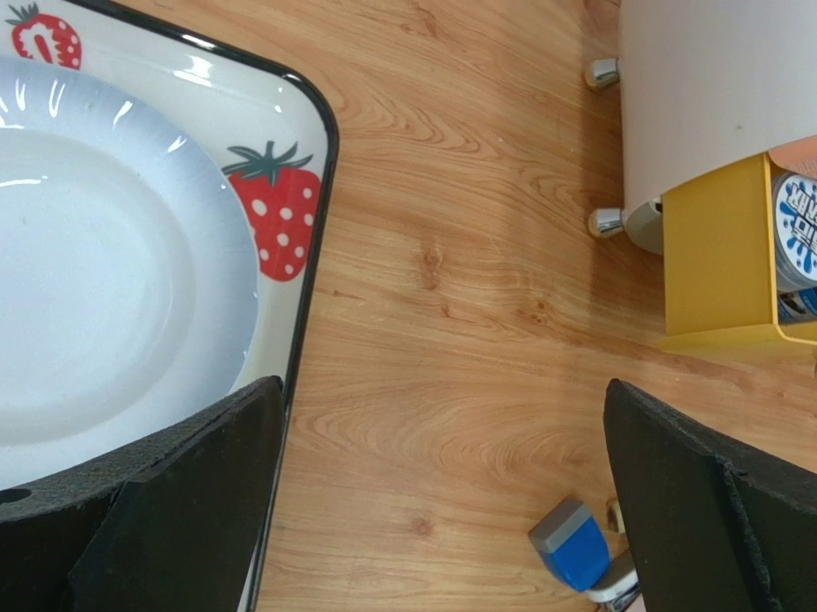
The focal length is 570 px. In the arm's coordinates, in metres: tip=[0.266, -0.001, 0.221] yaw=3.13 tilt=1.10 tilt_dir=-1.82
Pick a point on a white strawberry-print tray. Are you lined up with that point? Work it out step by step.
White strawberry-print tray: at (279, 198)
Going straight down, the gripper lands at: (293, 409)
Offset right in the image ≈ -0.017 m
Offset up in the image ≈ 0.126 m
Image right, in the arm's axes = (cos(yaw), sin(yaw)) = (cos(3.13), sin(3.13)) = (-1.000, 0.012)
Image up, in the arm's axes = (-sin(yaw), cos(yaw)) = (-0.012, -1.000)
Move = offset right · image right + offset up · image up = -0.017 · (-1.000, 0.012) + 0.126 · (-0.012, -1.000) = (0.015, -0.126) m
New position = tip + move = (0.266, -0.001) + (0.015, -0.126) = (0.281, -0.127) m
Distance to move = √(0.015² + (-0.126)²) = 0.127 m
Lined up (within 0.02 m)? 0.127 ≥ 0.02, so no
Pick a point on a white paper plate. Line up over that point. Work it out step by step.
White paper plate: at (47, 277)
Going straight down, the gripper lands at: (293, 409)
Offset right in the image ≈ -0.128 m
Offset up in the image ≈ 0.063 m
Image right, in the arm's axes = (cos(yaw), sin(yaw)) = (cos(3.13), sin(3.13)) = (-1.000, 0.012)
Image up, in the arm's axes = (-sin(yaw), cos(yaw)) = (-0.012, -1.000)
Move = offset right · image right + offset up · image up = -0.128 · (-1.000, 0.012) + 0.063 · (-0.012, -1.000) = (0.127, -0.065) m
New position = tip + move = (0.266, -0.001) + (0.127, -0.065) = (0.393, -0.066) m
Distance to move = √(0.127² + (-0.065)²) = 0.143 m
Lined up already (within 0.02 m)? 0.143 ≥ 0.02, so no
